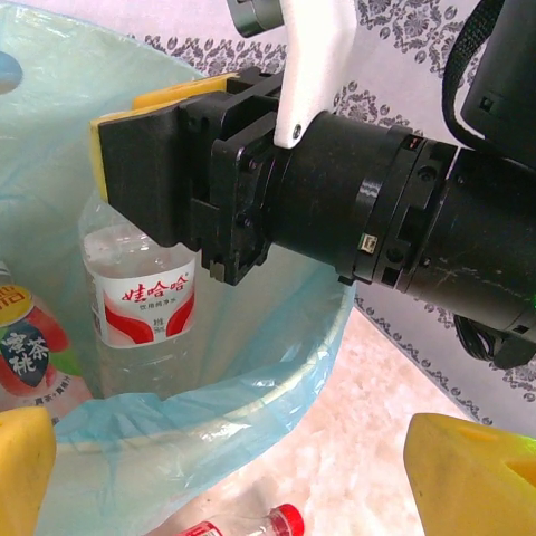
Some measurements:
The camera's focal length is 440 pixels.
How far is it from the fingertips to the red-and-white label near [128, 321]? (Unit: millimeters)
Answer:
approx. 149 millimeters
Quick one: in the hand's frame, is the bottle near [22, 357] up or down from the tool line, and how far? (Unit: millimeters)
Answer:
down by 102 millimeters
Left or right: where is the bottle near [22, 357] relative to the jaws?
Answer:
left
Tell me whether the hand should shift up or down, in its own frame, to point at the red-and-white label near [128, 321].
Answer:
down
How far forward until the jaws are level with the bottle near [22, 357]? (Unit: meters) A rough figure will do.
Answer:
approx. 0.16 meters
